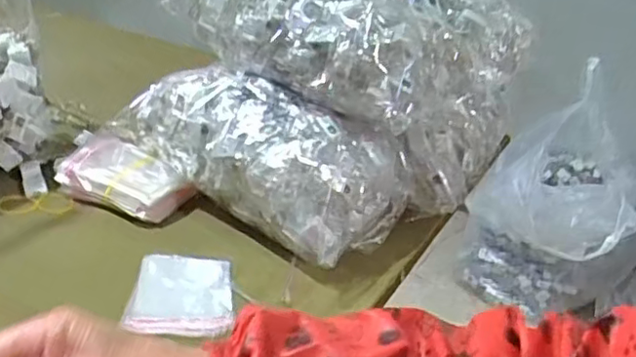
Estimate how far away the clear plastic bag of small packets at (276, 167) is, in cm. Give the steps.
Edges: (148, 88), (393, 226)
Actual size ~ 26.7 cm
Size in the image = sqrt((393 - 148)**2 + (226 - 88)**2) = 281 px
Focal length ~ 650 px
Distance = focal length * actual size / size in the image = 650 * 26.7 / 281 = 61.8 cm
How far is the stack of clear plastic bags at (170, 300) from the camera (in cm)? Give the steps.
Edges: (123, 313), (234, 313)
Actual size ~ 8.6 cm
Size in the image = 234 - 123 = 111 px
Distance = focal length * actual size / size in the image = 650 * 8.6 / 111 = 50.4 cm
